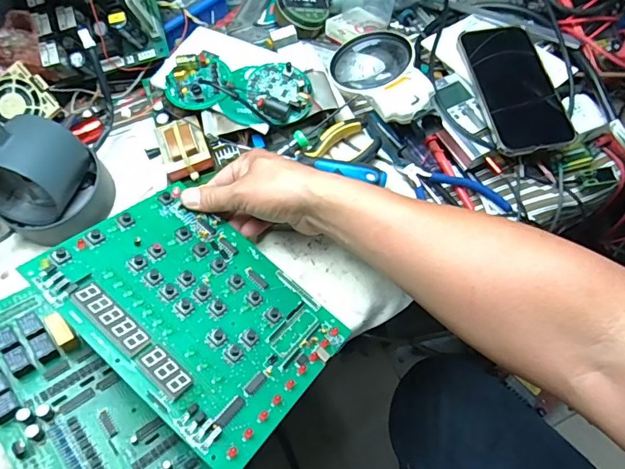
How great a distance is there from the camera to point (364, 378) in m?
1.020

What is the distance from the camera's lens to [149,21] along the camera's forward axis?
0.491 metres

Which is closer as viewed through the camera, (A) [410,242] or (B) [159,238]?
(A) [410,242]

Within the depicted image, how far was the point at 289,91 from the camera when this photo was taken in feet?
1.562

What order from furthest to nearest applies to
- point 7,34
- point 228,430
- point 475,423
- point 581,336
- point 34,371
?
point 475,423 → point 7,34 → point 34,371 → point 228,430 → point 581,336

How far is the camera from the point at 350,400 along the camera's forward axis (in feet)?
3.278

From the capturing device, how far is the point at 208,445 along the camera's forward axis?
309mm

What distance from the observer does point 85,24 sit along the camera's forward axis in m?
0.490

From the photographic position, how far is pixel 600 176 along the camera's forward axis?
18.41 inches

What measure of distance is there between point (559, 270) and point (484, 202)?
0.676 ft

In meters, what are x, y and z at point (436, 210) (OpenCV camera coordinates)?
(0.090, -0.017, 0.329)

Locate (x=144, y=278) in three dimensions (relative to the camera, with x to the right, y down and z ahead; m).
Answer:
(-0.134, 0.035, 0.363)

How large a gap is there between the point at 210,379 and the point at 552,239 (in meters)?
0.254

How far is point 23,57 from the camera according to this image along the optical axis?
0.470 m

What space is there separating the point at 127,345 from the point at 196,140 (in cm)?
23.0

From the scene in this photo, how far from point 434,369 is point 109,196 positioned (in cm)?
45.3

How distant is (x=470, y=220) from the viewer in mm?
313

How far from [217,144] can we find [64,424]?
0.941 ft

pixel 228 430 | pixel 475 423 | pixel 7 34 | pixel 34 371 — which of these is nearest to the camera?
pixel 228 430

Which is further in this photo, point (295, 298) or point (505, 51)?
point (505, 51)

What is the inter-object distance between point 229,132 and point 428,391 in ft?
1.349

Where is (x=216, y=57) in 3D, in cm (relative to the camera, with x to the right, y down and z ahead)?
(-10.5, -19.3, 49.7)

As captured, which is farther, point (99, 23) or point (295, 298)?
point (99, 23)
